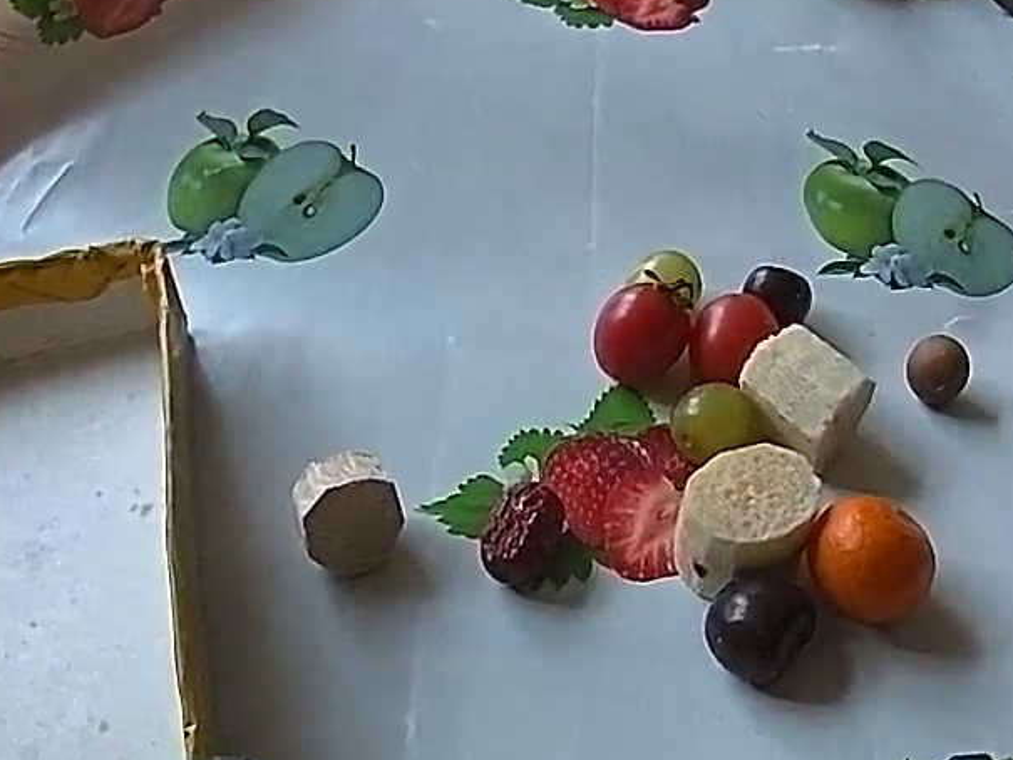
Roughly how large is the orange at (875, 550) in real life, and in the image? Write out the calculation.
Actual span ≈ 3.2 cm
Endpoints: (853, 618), (891, 502)
Apparent span = √((891 - 853)² + (618 - 502)²) = 122 px
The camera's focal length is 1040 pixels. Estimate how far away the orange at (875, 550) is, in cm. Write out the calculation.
Depth = focal length · actual span / apparent span = 1040 · 3.2 / 122 = 27.3 cm
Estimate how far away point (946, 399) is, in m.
0.330
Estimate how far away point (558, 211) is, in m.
0.378
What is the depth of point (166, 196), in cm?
38.0
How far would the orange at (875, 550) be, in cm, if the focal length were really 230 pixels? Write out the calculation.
Depth = focal length · actual span / apparent span = 230 · 3.2 / 122 = 6.0 cm
